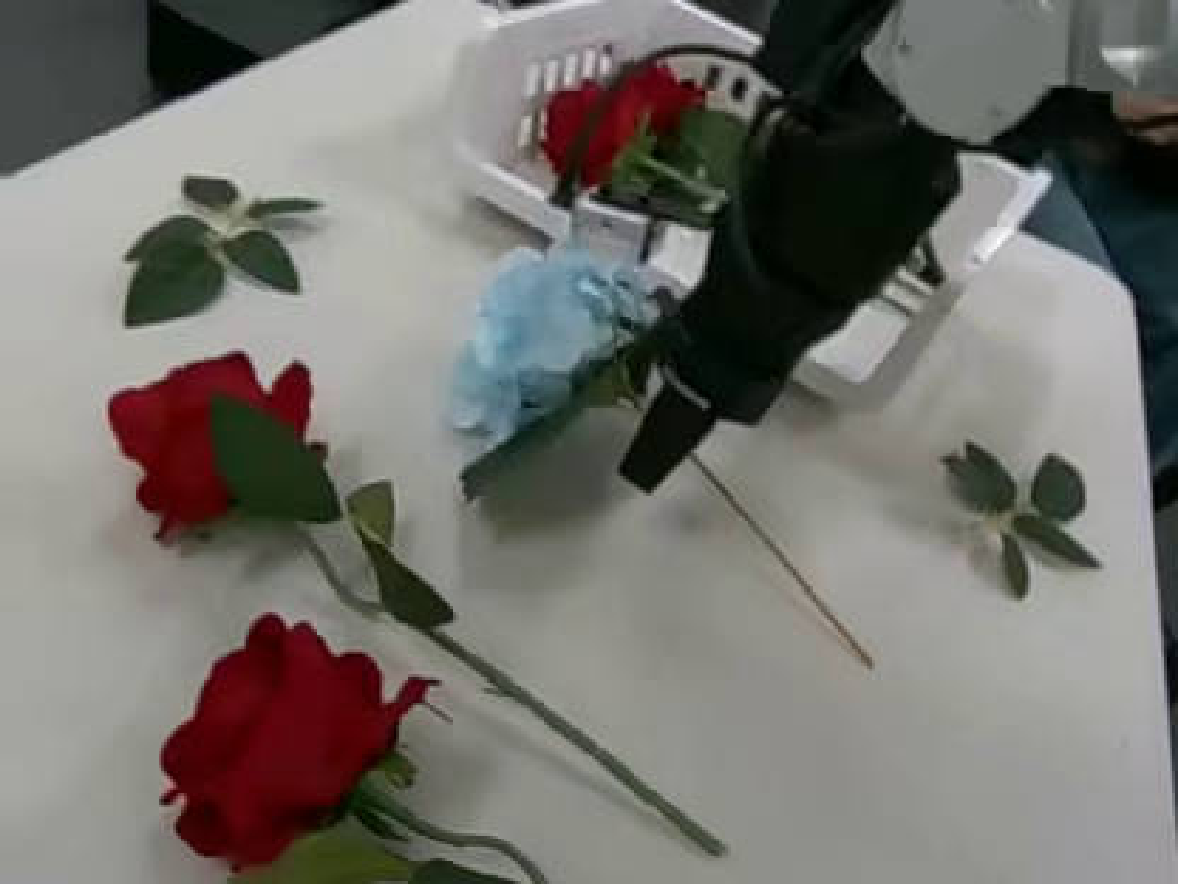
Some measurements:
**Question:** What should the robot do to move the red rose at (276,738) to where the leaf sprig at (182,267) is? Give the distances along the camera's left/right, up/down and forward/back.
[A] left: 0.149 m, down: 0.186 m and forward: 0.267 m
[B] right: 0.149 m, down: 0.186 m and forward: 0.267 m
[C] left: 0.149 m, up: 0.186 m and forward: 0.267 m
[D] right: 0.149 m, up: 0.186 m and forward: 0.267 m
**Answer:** C

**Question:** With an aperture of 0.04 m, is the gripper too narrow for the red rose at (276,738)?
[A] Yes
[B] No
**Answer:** A

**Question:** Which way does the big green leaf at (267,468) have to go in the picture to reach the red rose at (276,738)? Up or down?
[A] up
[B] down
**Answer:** B

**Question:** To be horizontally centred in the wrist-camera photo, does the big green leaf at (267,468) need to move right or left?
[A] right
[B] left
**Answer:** A

